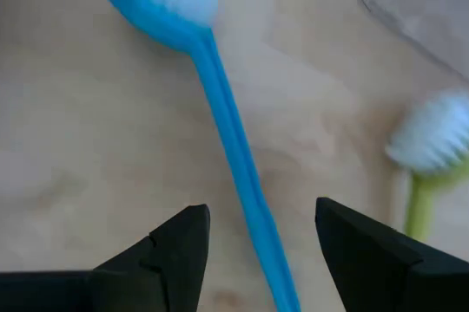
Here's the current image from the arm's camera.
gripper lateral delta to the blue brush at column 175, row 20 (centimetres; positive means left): 3.5
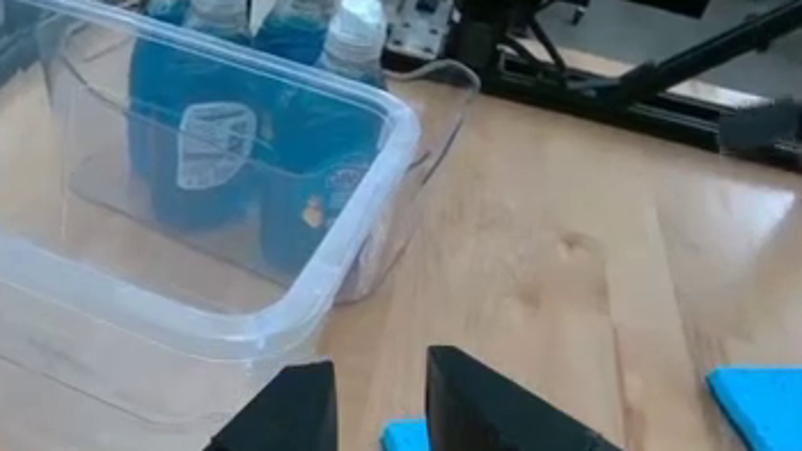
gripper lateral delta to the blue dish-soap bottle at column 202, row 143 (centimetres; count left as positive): 6.9
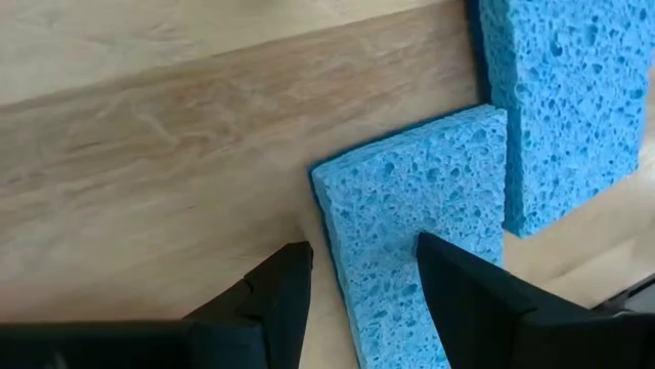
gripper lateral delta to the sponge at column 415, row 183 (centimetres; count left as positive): -1.5
